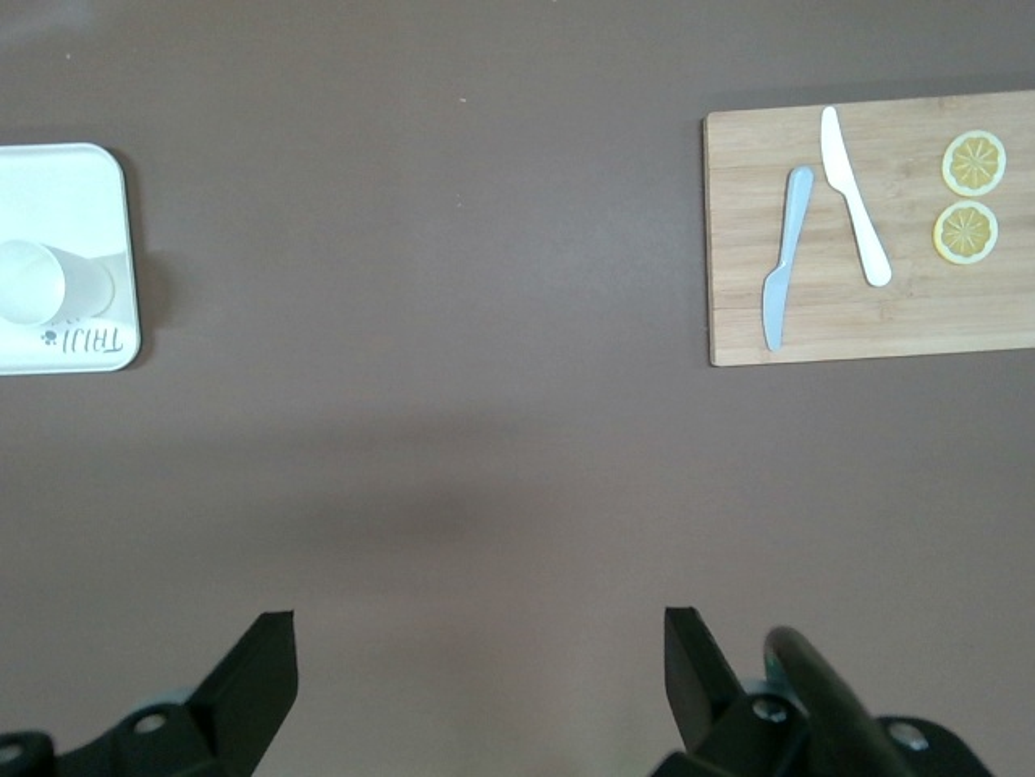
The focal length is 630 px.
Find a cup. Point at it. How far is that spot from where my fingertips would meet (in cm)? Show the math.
Where the fingertips would meet: pixel (479, 619), depth ≈ 16.4 cm
Cup: pixel (49, 284), depth ≈ 55.6 cm
Forward = object depth − fingertip depth = 55.6 − 16.4 = 39.2 cm
Right of the fingertips ≈ -41.3 cm
Down from the fingertips ≈ -15.6 cm
Straight-line distance = √(forward² + right² + down²) = √(39.2² + (-41.3)² + (-15.6)²) = 59.0 cm
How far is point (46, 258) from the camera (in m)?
0.552
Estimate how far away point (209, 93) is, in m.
0.603
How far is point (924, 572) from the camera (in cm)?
64.0
